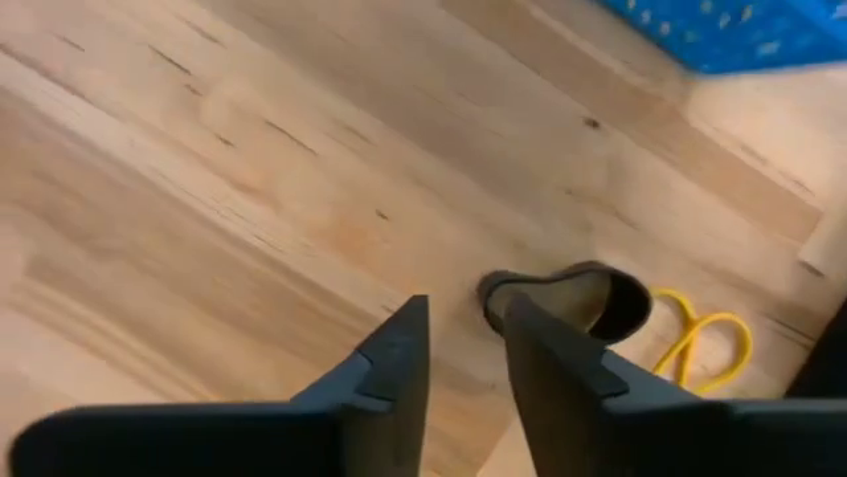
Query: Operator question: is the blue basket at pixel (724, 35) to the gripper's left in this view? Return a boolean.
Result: False
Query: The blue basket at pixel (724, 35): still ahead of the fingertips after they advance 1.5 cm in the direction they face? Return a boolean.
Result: True
